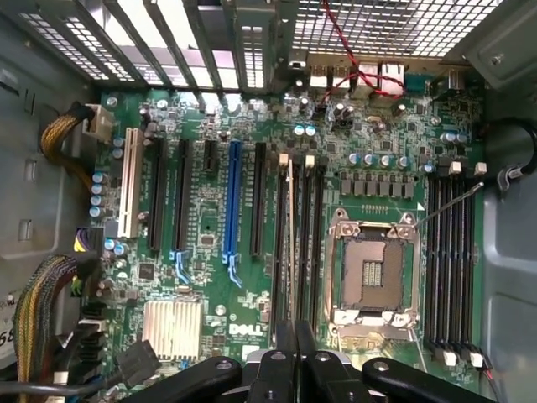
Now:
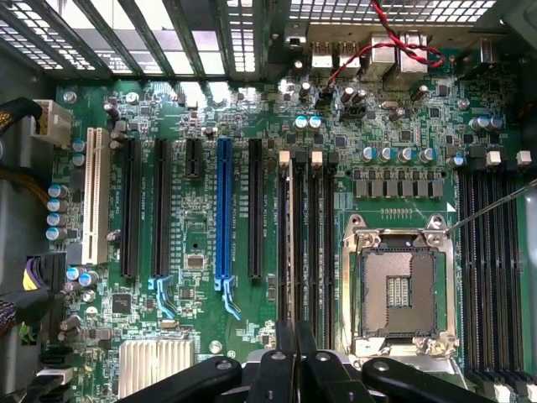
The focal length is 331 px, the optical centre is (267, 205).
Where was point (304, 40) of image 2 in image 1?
[304, 64]
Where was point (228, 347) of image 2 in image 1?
[231, 310]
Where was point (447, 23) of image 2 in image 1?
[420, 56]
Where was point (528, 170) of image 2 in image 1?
[486, 178]
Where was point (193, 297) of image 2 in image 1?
[204, 269]
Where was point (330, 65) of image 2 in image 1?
[325, 85]
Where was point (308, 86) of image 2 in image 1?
[306, 101]
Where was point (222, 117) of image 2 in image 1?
[235, 123]
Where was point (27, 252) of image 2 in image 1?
[75, 225]
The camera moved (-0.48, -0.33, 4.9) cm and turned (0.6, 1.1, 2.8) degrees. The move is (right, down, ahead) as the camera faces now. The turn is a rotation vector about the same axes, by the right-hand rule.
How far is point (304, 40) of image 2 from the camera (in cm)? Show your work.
Match in image 1: (304, 64)
Lens distortion: small
With the camera's turn undone = (304, 64) rotated by (-0.6, -1.1, -2.8) degrees = (291, 67)
Disparity in y = 67 − 40 = 27 px
Pixels from centre = 67 − 205 = -138 px
Depth = (focal length × move down − pixels from centre × move ahead) ÷ disparity = (331 × (-0.33) − (-138) × 4.9) ÷ 27 = (-109.23 − (-676.2)) ÷ 27 = 566.97 ÷ 27 = 21.0 cm
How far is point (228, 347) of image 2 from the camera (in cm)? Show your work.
Match in image 1: (231, 310)
Lens distortion: small
With the camera's turn undone = (231, 310) rotated by (-0.6, -1.1, -2.8) degrees = (230, 316)
Disparity in y = 316 − 347 = -31 px
Pixels from centre = 316 − 205 = 111 px
Depth = (focal length × move down − pixels from centre × move ahead) ÷ disparity = (331 × (-0.33) − 111 × 4.9) ÷ (-31) = (-109.23 − 543.9) ÷ (-31) = -653.13 ÷ (-31) = 21.1 cm
